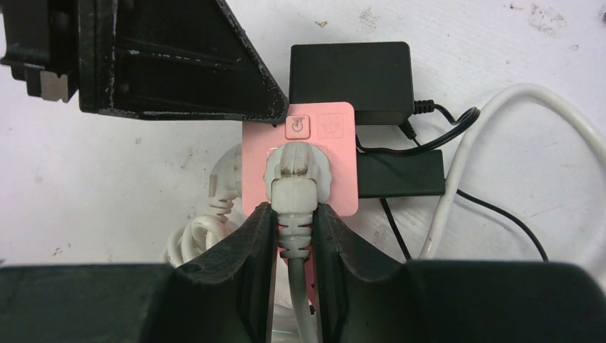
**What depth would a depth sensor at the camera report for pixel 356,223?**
Pixel 356,223 sits about 8.6 inches away.

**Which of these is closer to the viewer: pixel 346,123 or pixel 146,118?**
Pixel 146,118, I think.

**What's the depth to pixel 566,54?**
It's 8.0 inches away.

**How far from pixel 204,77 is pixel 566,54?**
9.1 inches or so.

